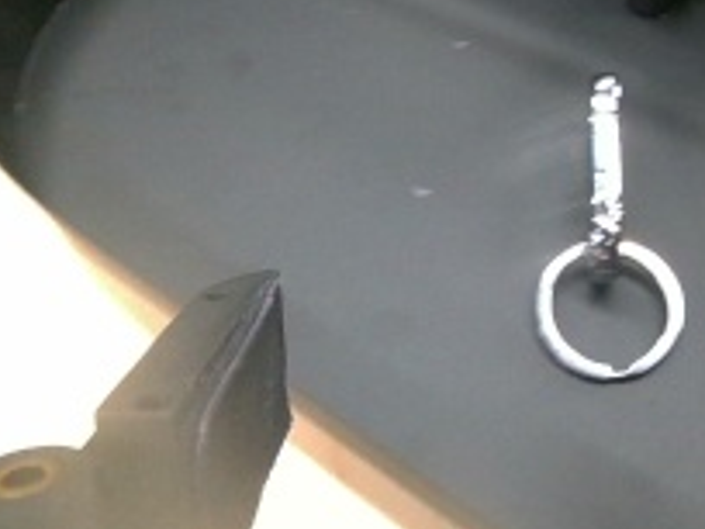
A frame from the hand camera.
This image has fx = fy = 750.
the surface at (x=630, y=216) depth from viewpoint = 17 cm
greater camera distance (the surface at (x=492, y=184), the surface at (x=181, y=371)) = the surface at (x=492, y=184)
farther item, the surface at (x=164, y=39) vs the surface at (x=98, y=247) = the surface at (x=164, y=39)
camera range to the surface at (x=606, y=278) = 16 cm
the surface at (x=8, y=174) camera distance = 19 cm
